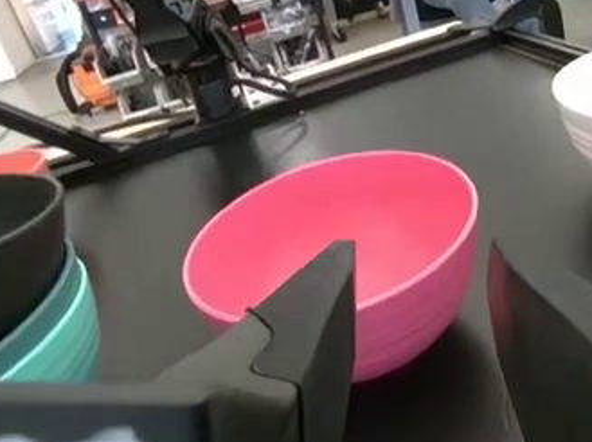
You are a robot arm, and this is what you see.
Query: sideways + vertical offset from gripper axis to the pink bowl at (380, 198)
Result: Shift 1 millimetre left and 90 millimetres down.
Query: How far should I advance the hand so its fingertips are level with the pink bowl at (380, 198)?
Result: Still 226 millimetres.
